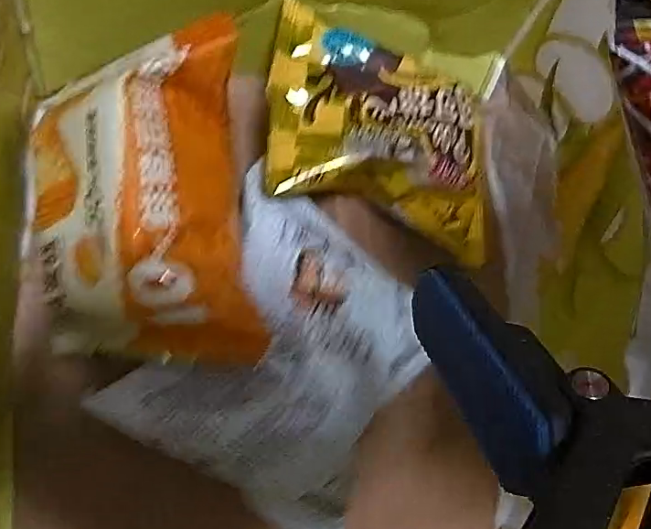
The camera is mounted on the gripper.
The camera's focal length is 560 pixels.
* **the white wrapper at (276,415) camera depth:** 17.7 cm
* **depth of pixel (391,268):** 26.1 cm
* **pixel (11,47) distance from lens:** 17.9 cm
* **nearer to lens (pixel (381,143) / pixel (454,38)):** Pixel (381,143)
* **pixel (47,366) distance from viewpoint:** 21.5 cm
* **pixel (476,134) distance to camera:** 24.8 cm
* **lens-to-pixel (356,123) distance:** 21.7 cm
